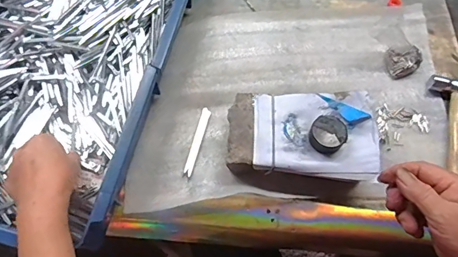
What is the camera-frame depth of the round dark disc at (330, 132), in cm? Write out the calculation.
Edge pixels: (328, 114), (328, 155)
True size parallel to the image plane ≈ 4.7 cm
Apparent size = 155 - 114 = 41 px
Focal length ≈ 400 px
Depth = focal length × true size / apparent size = 400 × 4.7 / 41 = 45.9 cm
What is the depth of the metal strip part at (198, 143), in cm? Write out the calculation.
Edge pixels: (207, 108), (185, 178)
True size parallel to the image plane ≈ 9.3 cm
Apparent size = √((207 - 185)² + (178 - 108)²) = 73 px
Depth = focal length × true size / apparent size = 400 × 9.3 / 73 = 51.0 cm
